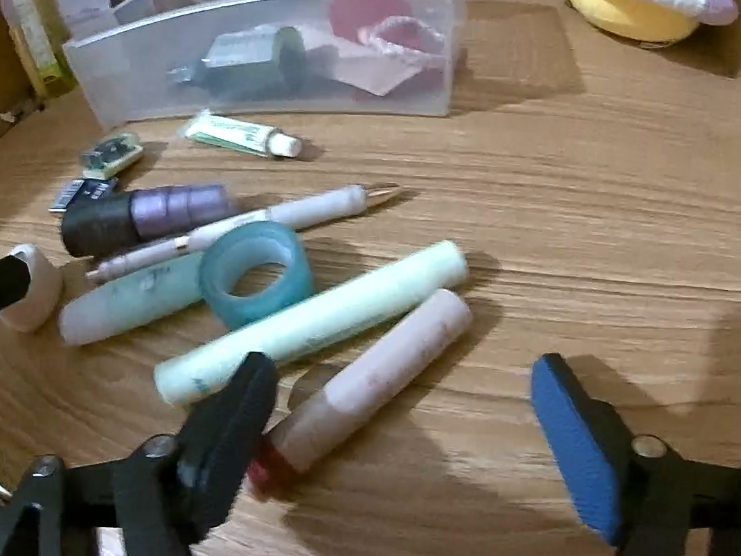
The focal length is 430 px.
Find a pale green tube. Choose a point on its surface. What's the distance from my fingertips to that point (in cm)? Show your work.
Where the fingertips would meet: at (404, 371), depth: about 12.9 cm
Pale green tube: at (327, 327), depth: about 12.8 cm
Forward = object depth - fingertip depth = 12.8 - 12.9 = -0.1 cm
Right of the fingertips: about -2.3 cm
Down from the fingertips: about -1.4 cm
Distance = sqrt(forward^2 + right^2 + down^2) = sqrt((-0.1)^2 + (-2.3)^2 + (-1.4)^2) = 2.7 cm
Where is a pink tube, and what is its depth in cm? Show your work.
Location: (389, 375)
Edge pixels: (338, 374), (373, 416)
Apparent size = sqrt((373 - 338)^2 + (416 - 374)^2) = 55 px
Physical size: about 1.5 cm
Distance from the camera = focal length * physical size / apparent size = 430 * 1.5 / 55 = 11.7 cm
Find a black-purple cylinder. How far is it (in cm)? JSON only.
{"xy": [147, 216], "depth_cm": 15.9}
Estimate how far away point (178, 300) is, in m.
0.142
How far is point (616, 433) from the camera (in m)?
0.074
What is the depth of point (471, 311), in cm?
14.1
